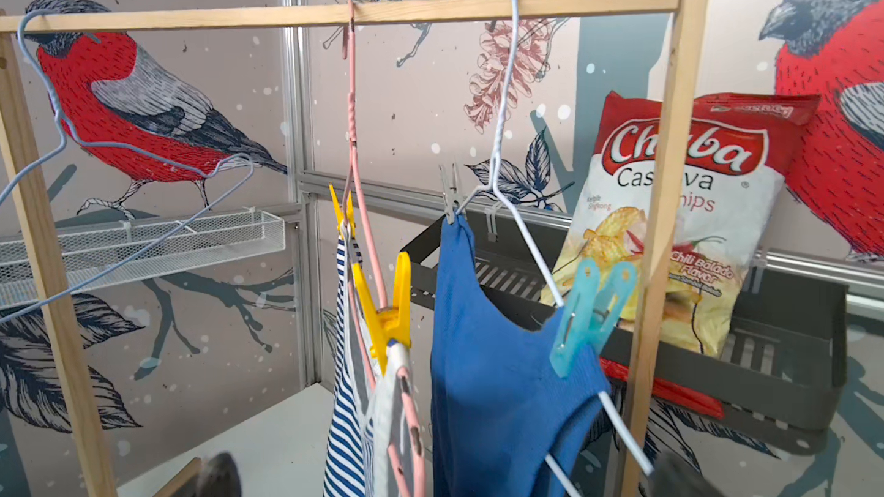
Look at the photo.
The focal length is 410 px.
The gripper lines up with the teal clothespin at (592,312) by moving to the right.
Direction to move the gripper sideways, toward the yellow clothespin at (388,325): left.
